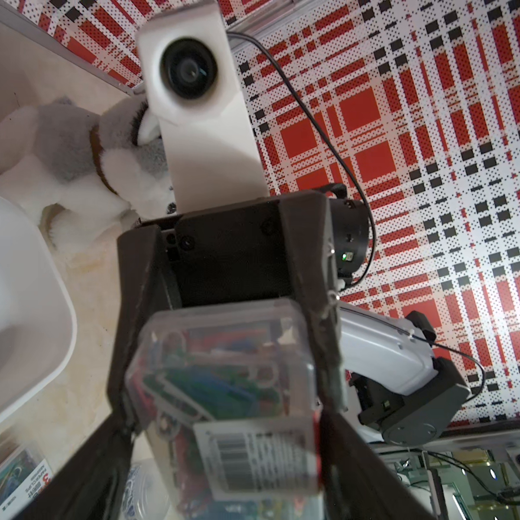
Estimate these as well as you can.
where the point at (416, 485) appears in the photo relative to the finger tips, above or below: Below.
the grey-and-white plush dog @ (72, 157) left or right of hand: Left.
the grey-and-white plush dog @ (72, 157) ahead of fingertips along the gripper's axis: 9.7 in.
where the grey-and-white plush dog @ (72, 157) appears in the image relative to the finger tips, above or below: Above.
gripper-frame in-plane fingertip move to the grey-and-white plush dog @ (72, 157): Left: 6.0 in, up: 1.5 in.
